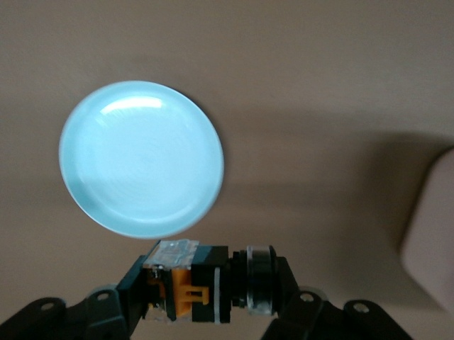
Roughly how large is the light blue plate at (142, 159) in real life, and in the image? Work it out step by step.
Physical size ≈ 18.7 cm
Edge pixels: (59, 159), (223, 159)
Size in pixels = 223 - 59 = 164 px
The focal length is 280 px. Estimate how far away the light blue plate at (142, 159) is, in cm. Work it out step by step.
Depth = focal length · physical size / size in pixels = 280 · 18.7 / 164 = 31.9 cm
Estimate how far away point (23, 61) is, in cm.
30.0
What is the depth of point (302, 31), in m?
0.311
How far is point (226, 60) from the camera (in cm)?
31.3
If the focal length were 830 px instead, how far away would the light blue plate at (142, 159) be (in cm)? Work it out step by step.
Depth = focal length · physical size / size in pixels = 830 · 18.7 / 164 = 94.6 cm
